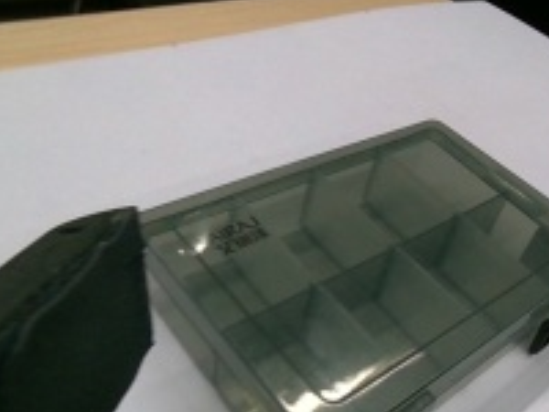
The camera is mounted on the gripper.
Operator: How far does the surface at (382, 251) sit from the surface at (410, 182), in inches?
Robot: around 2.6 inches
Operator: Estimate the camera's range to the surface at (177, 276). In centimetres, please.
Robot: around 24.3 centimetres
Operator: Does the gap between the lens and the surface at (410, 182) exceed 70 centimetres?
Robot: no
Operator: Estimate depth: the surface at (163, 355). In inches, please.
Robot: around 10.5 inches
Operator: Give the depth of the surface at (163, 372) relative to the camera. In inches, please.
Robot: around 10.3 inches
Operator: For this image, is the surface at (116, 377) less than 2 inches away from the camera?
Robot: no
